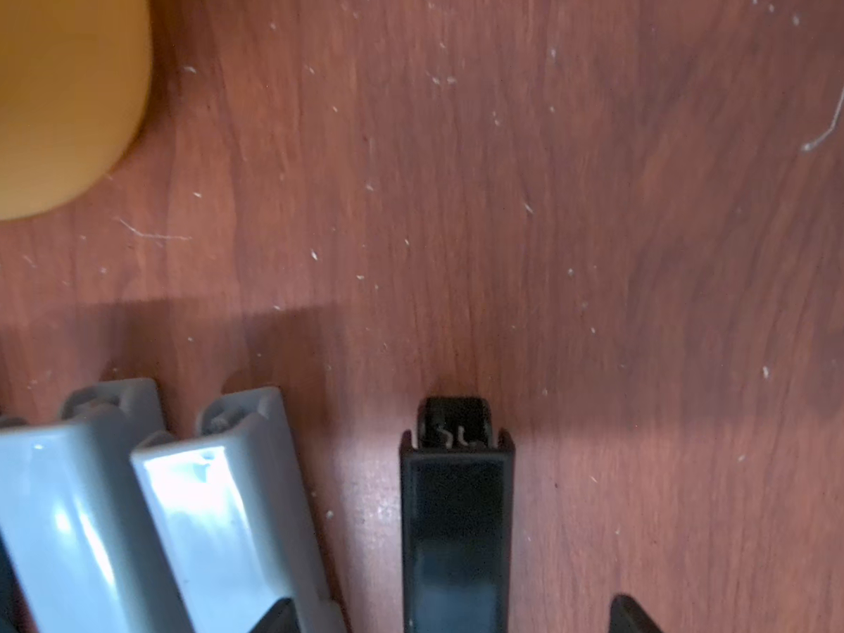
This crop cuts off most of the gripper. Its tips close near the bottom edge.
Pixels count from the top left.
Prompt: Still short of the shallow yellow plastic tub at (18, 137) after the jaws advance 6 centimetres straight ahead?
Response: No

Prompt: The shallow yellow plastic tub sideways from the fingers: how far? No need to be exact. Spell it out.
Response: Eight centimetres to the left

